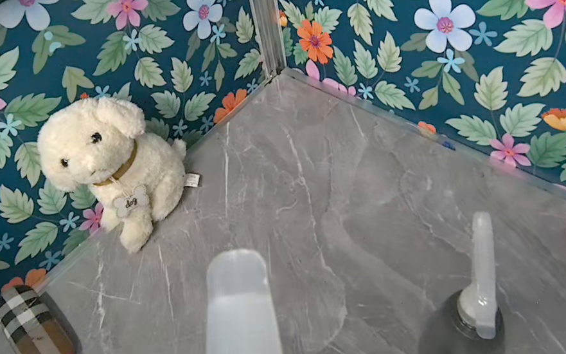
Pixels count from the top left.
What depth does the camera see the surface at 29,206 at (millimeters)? about 647 millimeters
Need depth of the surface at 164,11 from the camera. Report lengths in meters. about 0.682 meters
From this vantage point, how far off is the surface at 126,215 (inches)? about 25.5 inches
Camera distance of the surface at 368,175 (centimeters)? about 69.4 centimeters
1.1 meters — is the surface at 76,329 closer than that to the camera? yep
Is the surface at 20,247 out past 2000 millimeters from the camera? nope
